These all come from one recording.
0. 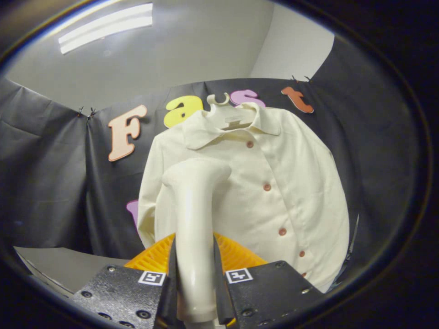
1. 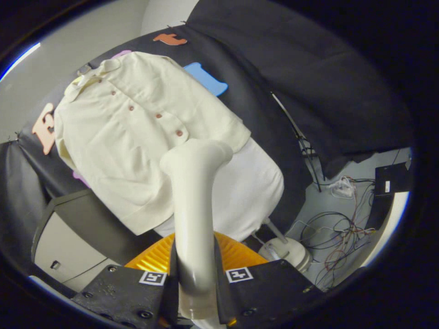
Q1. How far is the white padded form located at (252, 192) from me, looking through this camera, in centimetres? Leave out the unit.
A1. 33.6

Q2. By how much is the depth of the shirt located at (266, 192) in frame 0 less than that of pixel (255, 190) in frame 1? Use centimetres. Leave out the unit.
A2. 8.3

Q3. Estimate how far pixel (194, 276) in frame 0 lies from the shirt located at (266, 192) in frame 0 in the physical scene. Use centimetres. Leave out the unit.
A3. 20.6

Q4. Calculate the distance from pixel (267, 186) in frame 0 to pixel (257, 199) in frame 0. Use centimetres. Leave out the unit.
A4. 3.4

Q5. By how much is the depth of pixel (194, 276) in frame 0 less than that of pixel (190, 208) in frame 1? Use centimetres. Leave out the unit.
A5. 4.0

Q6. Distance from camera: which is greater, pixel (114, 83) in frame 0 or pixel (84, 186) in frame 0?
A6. pixel (114, 83) in frame 0

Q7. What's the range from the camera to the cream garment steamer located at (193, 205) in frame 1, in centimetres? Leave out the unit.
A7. 11.9

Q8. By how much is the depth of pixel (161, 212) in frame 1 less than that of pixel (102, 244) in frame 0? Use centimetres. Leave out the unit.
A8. 13.1

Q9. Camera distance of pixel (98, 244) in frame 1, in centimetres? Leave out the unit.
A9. 16.3

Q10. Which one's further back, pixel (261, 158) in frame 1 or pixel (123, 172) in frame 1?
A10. pixel (261, 158) in frame 1

